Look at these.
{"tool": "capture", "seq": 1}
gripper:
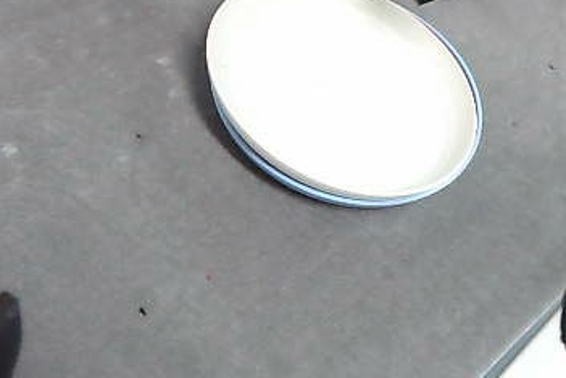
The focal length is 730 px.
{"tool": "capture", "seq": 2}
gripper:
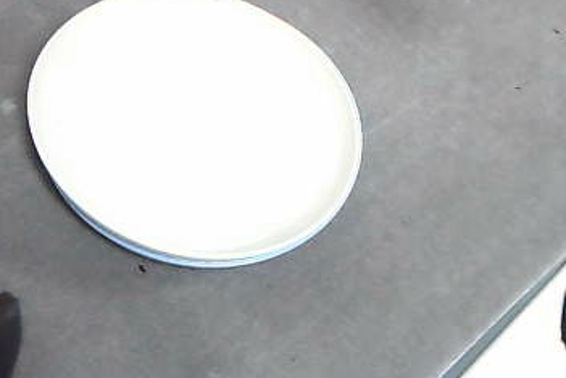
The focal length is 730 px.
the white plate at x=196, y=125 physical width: 21.1 centimeters.
